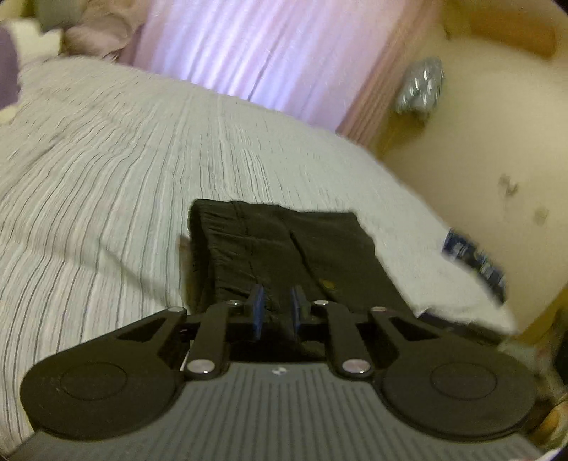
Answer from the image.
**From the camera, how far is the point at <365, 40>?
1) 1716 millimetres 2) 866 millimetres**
1) 1716 millimetres

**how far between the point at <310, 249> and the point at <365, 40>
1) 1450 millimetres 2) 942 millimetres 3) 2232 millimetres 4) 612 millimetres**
3) 2232 millimetres

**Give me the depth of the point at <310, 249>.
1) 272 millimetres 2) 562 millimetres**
1) 272 millimetres

